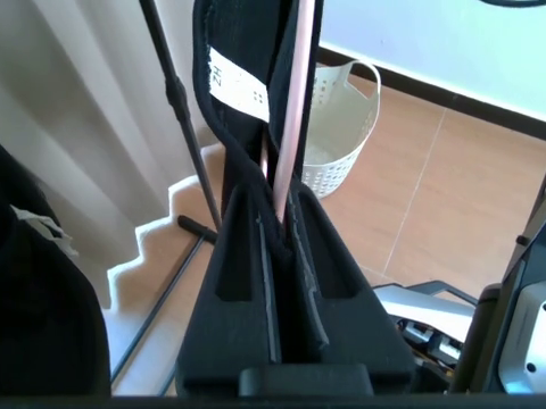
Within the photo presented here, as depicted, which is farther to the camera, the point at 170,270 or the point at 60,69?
the point at 170,270

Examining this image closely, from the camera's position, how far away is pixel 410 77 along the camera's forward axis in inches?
61.44

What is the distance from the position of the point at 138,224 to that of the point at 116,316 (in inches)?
12.84

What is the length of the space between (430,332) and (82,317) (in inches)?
35.92

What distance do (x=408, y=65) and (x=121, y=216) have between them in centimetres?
124.8

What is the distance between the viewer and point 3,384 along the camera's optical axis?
1.047 feet

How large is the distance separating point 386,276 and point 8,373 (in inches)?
45.89

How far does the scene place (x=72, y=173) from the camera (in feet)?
2.834

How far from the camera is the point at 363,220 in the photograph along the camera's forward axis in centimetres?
139.2

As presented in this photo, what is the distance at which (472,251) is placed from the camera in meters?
1.337

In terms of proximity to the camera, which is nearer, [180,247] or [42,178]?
[42,178]

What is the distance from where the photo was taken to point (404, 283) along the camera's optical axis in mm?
1290

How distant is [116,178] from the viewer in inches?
39.78

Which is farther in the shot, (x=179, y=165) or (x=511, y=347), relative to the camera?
(x=179, y=165)

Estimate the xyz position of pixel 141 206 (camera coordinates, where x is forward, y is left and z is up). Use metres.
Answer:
(1.194, 0.436, -0.005)

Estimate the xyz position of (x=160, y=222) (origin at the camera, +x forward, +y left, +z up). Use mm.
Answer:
(1375, 427, -66)

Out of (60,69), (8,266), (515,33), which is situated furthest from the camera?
(515,33)

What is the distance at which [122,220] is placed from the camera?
1.177 metres

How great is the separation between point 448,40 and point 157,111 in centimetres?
105.8

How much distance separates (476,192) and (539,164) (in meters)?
0.281

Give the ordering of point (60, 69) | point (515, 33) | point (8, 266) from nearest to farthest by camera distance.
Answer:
point (8, 266) < point (60, 69) < point (515, 33)

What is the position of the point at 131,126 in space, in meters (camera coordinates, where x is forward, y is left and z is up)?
(0.958, 0.378, 0.208)

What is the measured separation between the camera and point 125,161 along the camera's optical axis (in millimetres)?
983
